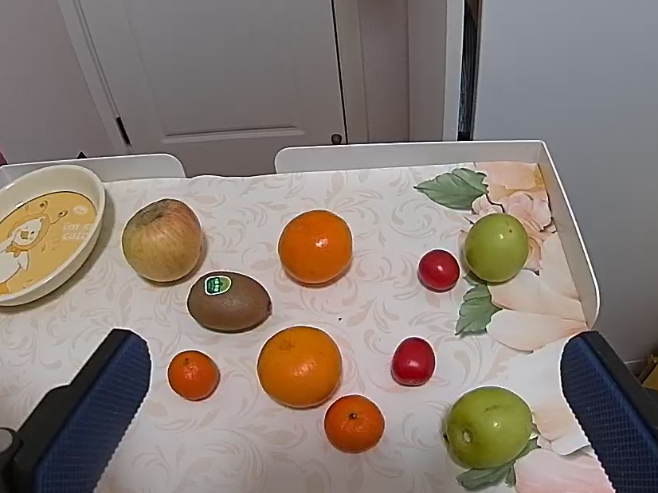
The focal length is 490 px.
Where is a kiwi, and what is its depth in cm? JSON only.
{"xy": [229, 303], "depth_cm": 35.0}
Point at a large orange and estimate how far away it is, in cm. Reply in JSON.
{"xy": [299, 364], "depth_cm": 29.8}
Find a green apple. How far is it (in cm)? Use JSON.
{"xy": [490, 421], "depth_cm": 25.3}
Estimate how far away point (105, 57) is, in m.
1.32
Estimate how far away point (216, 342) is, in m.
0.36
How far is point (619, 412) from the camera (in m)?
0.08
